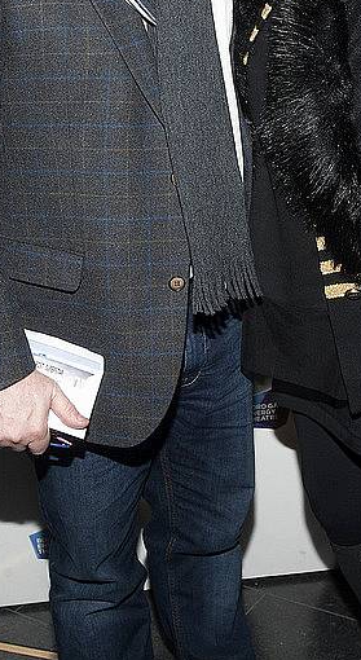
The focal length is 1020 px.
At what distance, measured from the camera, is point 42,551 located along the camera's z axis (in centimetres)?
248

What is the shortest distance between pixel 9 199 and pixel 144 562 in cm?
122

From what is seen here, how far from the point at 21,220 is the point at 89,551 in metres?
0.56

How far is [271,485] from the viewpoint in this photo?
245 cm

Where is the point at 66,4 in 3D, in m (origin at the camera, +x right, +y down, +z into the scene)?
(-0.16, -0.46, 1.44)

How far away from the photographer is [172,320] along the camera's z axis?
156 cm

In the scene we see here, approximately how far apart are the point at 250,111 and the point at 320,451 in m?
0.59

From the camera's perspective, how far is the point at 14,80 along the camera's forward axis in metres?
1.47

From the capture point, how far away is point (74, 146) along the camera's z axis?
148 centimetres

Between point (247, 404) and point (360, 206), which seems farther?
point (247, 404)

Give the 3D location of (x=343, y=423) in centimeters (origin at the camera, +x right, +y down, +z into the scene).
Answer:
(26, 15, 164)

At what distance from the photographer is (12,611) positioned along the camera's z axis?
2.54m

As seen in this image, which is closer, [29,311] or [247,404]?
[29,311]

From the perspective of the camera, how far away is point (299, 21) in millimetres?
1399

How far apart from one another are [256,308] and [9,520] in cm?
102

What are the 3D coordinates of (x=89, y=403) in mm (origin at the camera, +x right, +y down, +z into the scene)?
(-136, 109, 1559)

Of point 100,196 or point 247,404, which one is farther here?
point 247,404

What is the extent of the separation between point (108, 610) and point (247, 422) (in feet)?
1.32

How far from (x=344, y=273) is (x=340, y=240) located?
7cm

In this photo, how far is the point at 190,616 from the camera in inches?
77.4

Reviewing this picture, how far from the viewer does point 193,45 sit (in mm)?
1520
